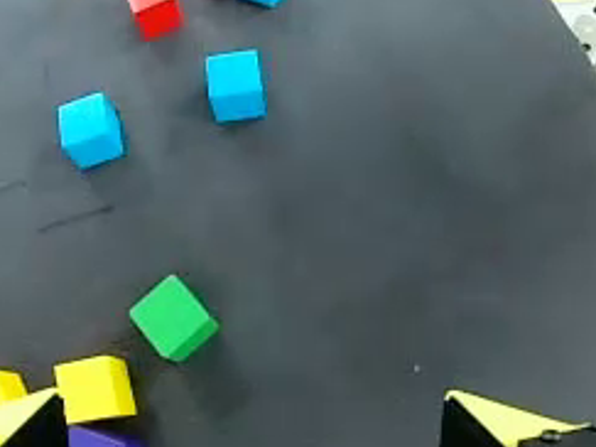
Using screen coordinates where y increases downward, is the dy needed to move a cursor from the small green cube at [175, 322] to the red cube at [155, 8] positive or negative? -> negative
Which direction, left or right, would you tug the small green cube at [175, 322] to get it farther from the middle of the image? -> left
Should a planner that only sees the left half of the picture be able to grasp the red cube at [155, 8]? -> yes
